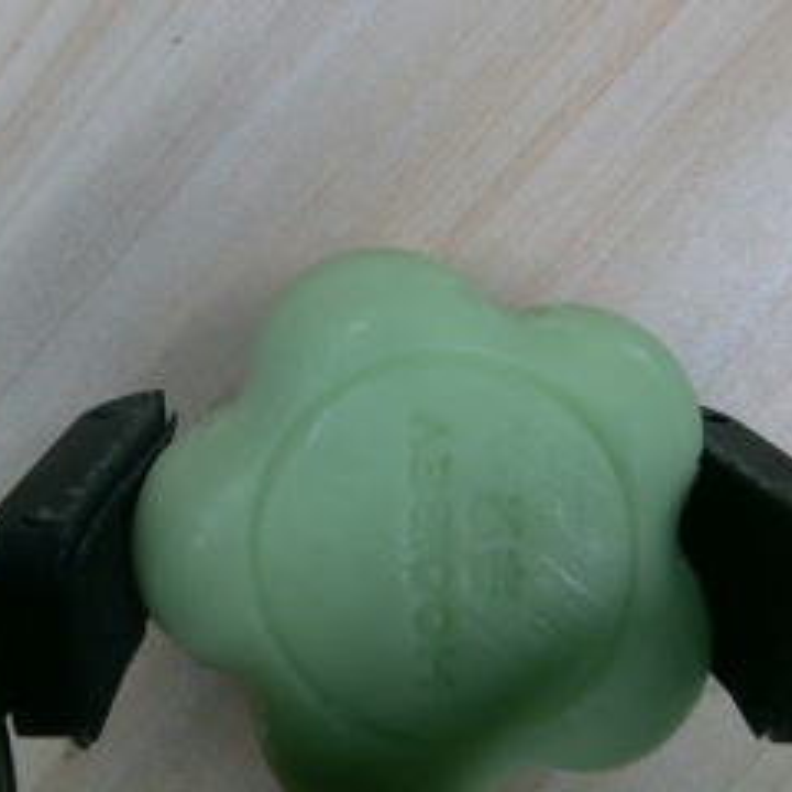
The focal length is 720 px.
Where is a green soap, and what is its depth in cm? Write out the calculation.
Pixel: (407, 552)
Edges: (135, 529), (679, 511)
Size in pixels = √((679 - 135)² + (529 - 511)²) = 544 px
Actual size ≈ 5.8 cm
Depth = focal length × actual size / size in pixels = 720 × 5.8 / 544 = 7.7 cm
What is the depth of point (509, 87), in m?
0.111
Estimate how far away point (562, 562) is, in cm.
7.2
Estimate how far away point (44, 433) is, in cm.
11.4
